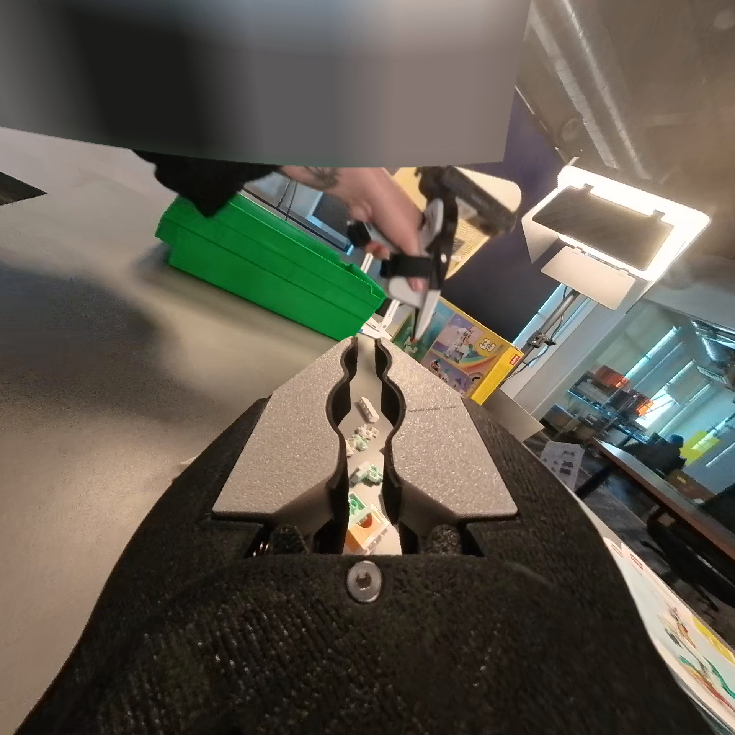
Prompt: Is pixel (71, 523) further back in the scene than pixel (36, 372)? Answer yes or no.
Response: No.

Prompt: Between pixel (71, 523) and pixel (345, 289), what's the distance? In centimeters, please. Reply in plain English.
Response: 37.4 centimeters or so.

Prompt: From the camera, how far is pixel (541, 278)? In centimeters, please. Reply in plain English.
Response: Depth: 208.2 centimeters.

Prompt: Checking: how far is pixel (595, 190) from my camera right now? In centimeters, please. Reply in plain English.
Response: Depth: 47.0 centimeters.

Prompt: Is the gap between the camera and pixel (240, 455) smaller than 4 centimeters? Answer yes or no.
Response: No.

